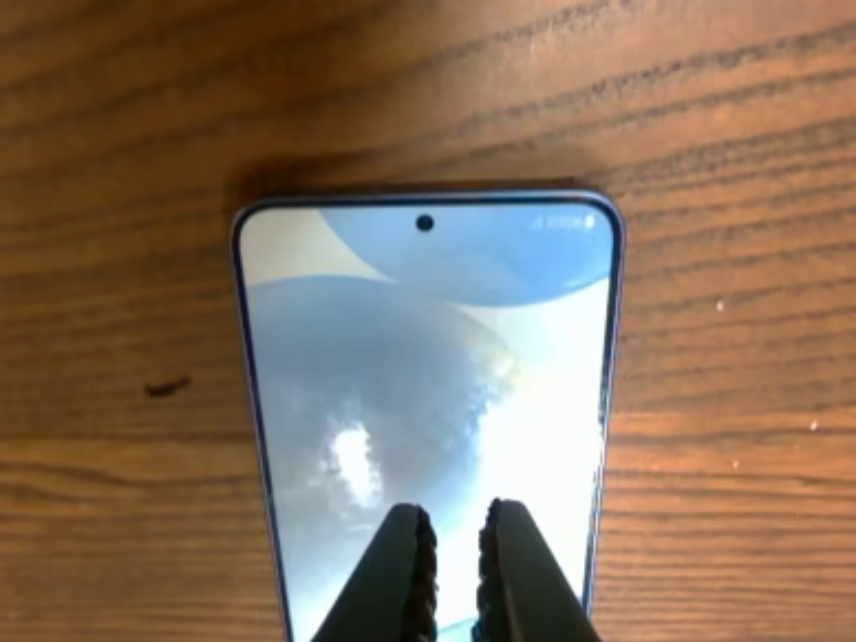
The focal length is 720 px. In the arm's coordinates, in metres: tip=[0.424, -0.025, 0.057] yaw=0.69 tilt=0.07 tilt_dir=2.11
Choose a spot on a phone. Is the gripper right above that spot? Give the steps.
Phone: pixel (429, 298)
Spot straight below the gripper: (427, 358)
Gap right in the image ≈ 0.000 m
Gap up in the image ≈ 0.012 m
Image right, in the arm's axes = (cos(yaw), sin(yaw)) = (cos(0.69), sin(0.69)) = (0.771, 0.637)
Image up, in the arm's axes = (-sin(yaw), cos(yaw)) = (-0.637, 0.771)
Move = gap right × image right + gap up × image up = 0.000 × (0.771, 0.637) + 0.012 × (-0.637, 0.771) = (-0.008, 0.009) m
New position = tip + move = (0.424, -0.025) + (-0.008, 0.009) = (0.416, -0.016) m
Length of the move = √((-0.008)² + 0.009²) = 0.012 m
Lined up (within 0.02 m)? 0.012 < 0.02, so yes
